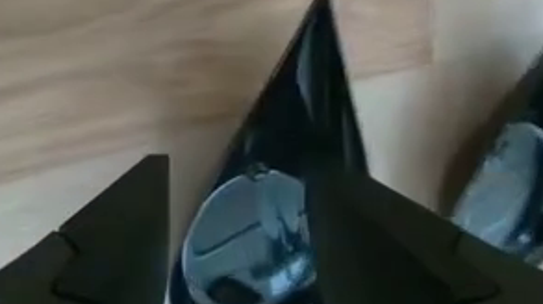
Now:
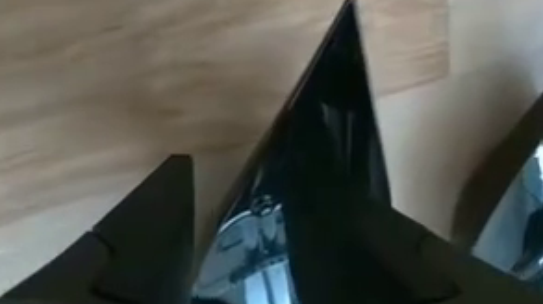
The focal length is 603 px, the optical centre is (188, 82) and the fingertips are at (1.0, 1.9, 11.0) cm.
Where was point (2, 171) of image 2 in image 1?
[32, 128]
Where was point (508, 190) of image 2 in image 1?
[484, 169]
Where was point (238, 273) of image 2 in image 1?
[232, 232]
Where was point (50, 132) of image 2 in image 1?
[74, 97]
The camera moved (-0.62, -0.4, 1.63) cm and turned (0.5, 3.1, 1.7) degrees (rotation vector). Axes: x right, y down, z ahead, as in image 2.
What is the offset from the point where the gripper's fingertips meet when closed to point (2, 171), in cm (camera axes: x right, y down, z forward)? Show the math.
Match in image 1: (32, 128)
Lens distortion: small
Without the rotation = (32, 128) rotated by (-0.5, -3.1, -1.7) degrees = (-2, 139)
Disparity in y = 139 - 171 = -32 px
Pixels from centre = 139 - 82 = 57 px
Depth = (focal length * move down - pixels from centre * move ahead) / disparity = (603 * (-0.4) - 57 * 1.63) / (-32) = (-241.2 - 92.91) / (-32) = -334.11 / (-32) = 10.4 cm
Right of the camera = (x - centre x) * depth / focal length = (2 - 188) * 10.4 / 603 = -3.2 cm
Down from the camera = (y - centre y) * depth / focal length = (171 - 82) * 10.4 / 603 = 1.5 cm
Offset = (right, down, depth) - fingertips = (-3.2, 1.5, 10.4) - (1.0, 1.9, 11.0) = (-4.2, -0.4, -0.6) cm
Is that point where the fingertips would close? maybe
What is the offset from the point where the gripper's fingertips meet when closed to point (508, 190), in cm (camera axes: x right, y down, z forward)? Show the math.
Match in image 1: (484, 169)
Lens distortion: small
Without the rotation = (484, 169) rotated by (-0.5, -3.1, -1.7) degrees = (447, 164)
Disparity in x = 447 - 508 = -61 px
Pixels from centre = 447 - 188 = 259 px
Depth = (focal length * move right - pixels from centre * move ahead) / disparity = (603 * (-0.62) - 259 * 1.63) / (-61) = (-373.86 - 422.17) / (-61) = -796.03 / (-61) = 13.0 cm
Right of the camera = (x - centre x) * depth / focal length = (508 - 188) * 13.0 / 603 = 6.9 cm
Down from the camera = (y - centre y) * depth / focal length = (190 - 82) * 13.0 / 603 = 2.3 cm
Offset = (right, down, depth) - fingertips = (6.9, 2.3, 13.0) - (1.0, 1.9, 11.0) = (5.9, 0.4, 2.0) cm
Is that point where the fingertips would close? no
